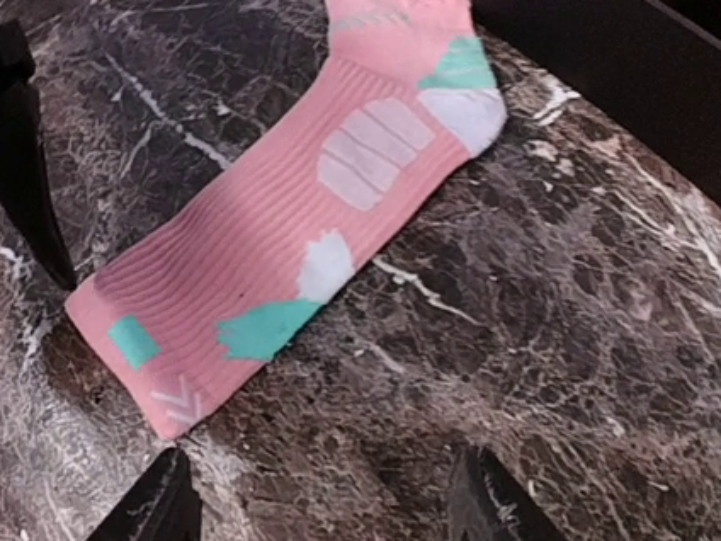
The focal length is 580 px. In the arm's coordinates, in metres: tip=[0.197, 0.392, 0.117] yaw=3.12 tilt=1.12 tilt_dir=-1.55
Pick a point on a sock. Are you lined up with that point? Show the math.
Sock: at (186, 317)
Where the gripper would land if lowered vertically: (353, 529)
Gap right in the picture ≈ -0.067 m
Gap up in the picture ≈ 0.085 m
Picture right, in the arm's axes = (cos(yaw), sin(yaw)) = (cos(3.12), sin(3.12)) = (-1.000, 0.022)
Picture up, in the arm's axes = (-sin(yaw), cos(yaw)) = (-0.022, -1.000)
Move = gap right × picture right + gap up × picture up = -0.067 × (-1.000, 0.022) + 0.085 × (-0.022, -1.000) = (0.065, -0.086) m
Goal = tip + move = (0.197, 0.392) + (0.065, -0.086) = (0.262, 0.306) m
Length of the move = √(0.065² + (-0.086)²) = 0.108 m
Lined up (within 0.02 m)? 0.108 ≥ 0.02, so no
